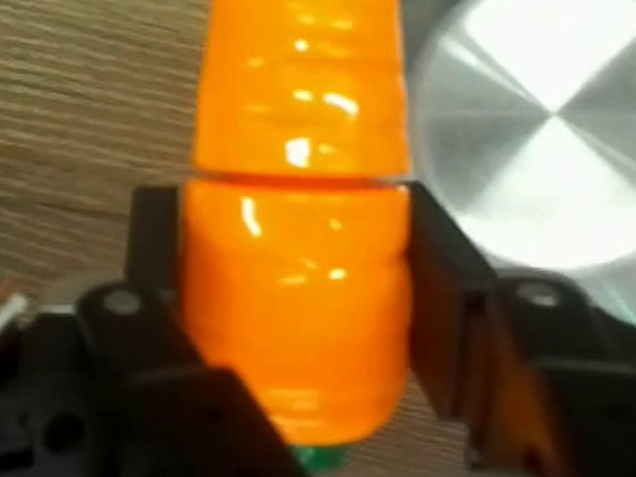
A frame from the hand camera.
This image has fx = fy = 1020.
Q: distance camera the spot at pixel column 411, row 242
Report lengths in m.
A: 0.152 m
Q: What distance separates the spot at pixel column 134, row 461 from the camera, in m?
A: 0.103 m
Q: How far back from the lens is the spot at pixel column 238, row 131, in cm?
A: 14.5 cm
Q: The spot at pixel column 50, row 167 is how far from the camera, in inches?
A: 12.5 in
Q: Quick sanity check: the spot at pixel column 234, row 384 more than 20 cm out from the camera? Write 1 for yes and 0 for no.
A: 0
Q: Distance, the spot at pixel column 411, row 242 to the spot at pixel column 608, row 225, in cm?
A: 21.3 cm
